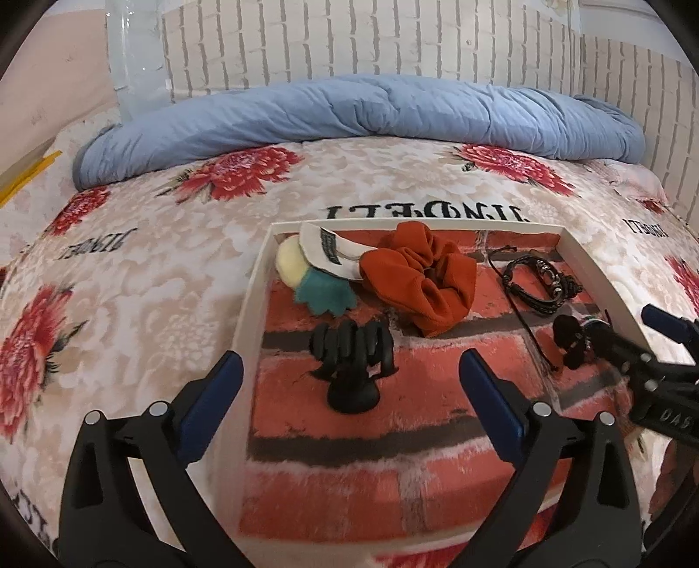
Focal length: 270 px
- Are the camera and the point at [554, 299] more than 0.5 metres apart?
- Nope
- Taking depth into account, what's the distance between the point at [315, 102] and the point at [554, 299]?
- About 0.583 metres, straight-line.
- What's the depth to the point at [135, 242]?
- The point at [135, 242] sits about 0.295 metres away.
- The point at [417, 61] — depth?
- Somewhere near 0.742 metres.
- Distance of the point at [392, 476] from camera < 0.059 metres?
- Nope
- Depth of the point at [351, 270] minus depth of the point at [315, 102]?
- Looks like -0.313 metres.
